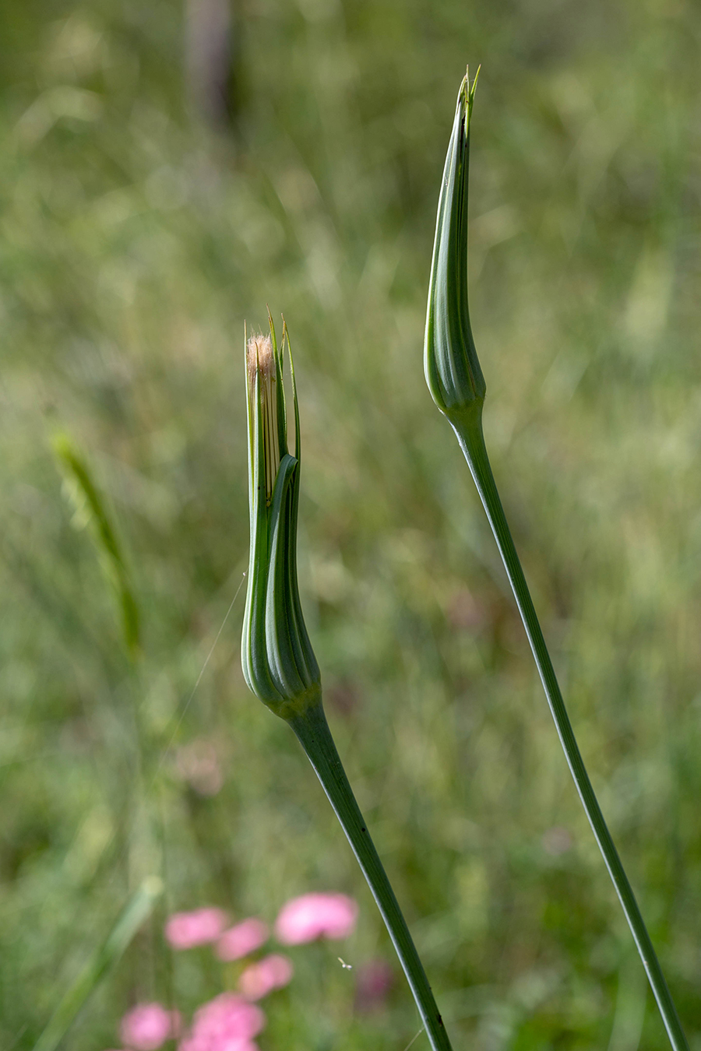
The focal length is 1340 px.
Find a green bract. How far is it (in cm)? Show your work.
Position in the image: (276, 543)
Opposite edges: (269, 318), (282, 716)
Size in the image = sqrt((282 - 269)^2 + (716 - 318)^2) = 398 px
Real size: about 5.2 cm
Distance from the camera = focal length * real size / size in the image = 1340 * 5.2 / 398 = 17.5 cm
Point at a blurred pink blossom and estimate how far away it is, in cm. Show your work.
Position in the image: (315, 918)
Opposite edges: (276, 926), (357, 909)
Size in the image = sqrt((357 - 276)^2 + (926 - 909)^2) = 83 px
Real size: about 1.9 cm
Distance from the camera = focal length * real size / size in the image = 1340 * 1.9 / 83 = 30.7 cm
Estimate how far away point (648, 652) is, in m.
0.376
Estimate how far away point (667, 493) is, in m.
0.396
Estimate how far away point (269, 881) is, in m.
0.371
